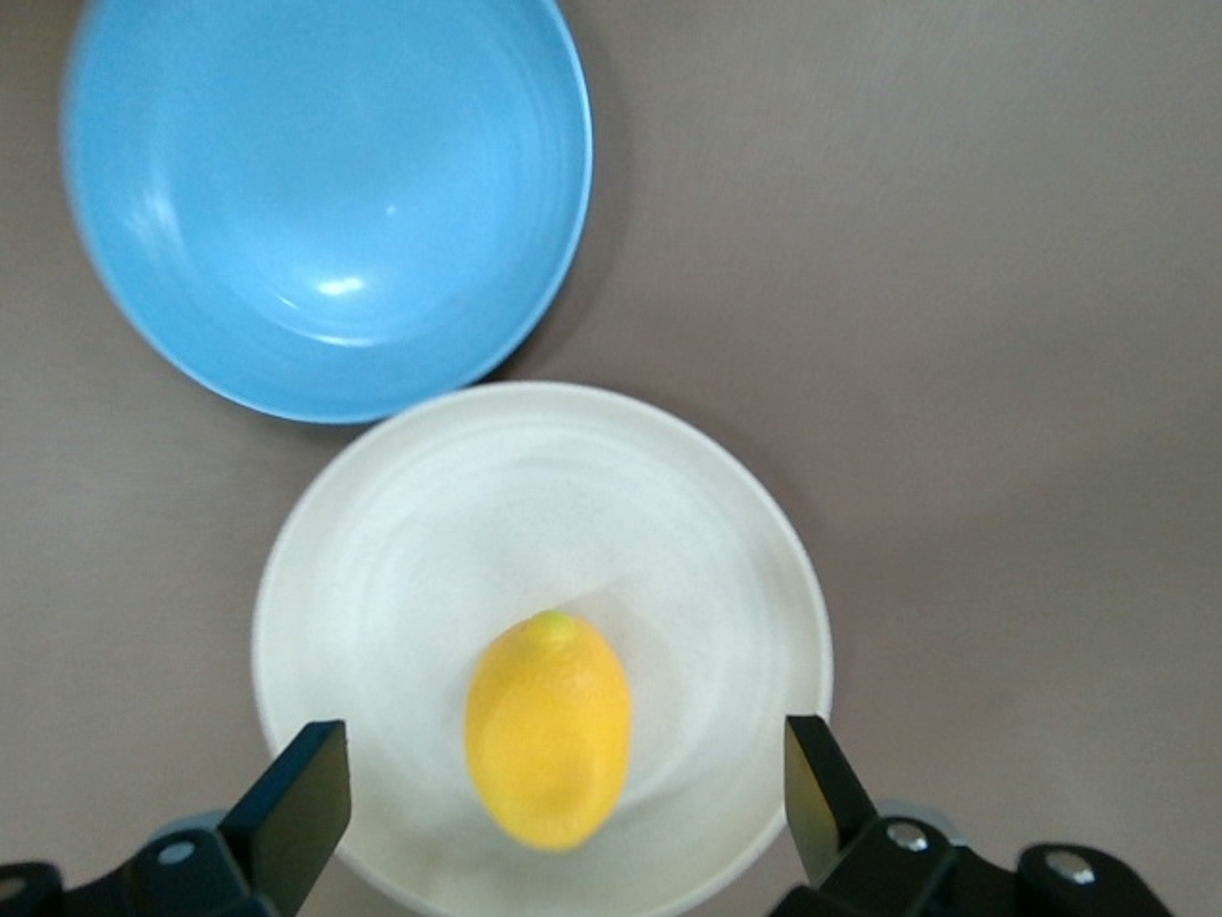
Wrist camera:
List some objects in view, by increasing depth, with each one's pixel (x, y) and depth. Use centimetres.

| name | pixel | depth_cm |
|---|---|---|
| yellow lemon | [548, 703] | 25.7 |
| blue bowl | [316, 211] | 29.4 |
| white plate | [461, 516] | 29.4 |

